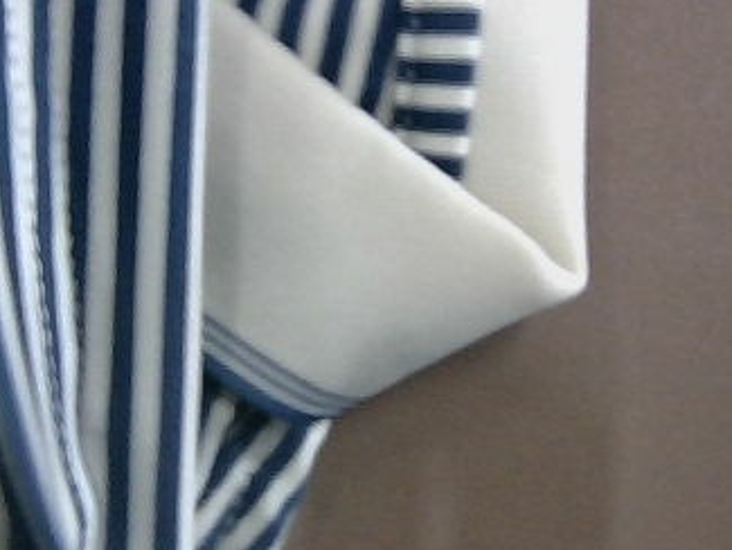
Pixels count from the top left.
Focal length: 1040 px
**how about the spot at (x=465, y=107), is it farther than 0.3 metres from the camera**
No.

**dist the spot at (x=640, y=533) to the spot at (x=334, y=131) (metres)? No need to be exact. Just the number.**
0.09

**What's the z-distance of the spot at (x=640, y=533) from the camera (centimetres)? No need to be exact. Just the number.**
17

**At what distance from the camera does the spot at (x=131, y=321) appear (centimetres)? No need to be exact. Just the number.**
13

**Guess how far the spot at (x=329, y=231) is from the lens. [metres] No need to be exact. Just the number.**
0.14

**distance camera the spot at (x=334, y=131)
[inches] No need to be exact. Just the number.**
5

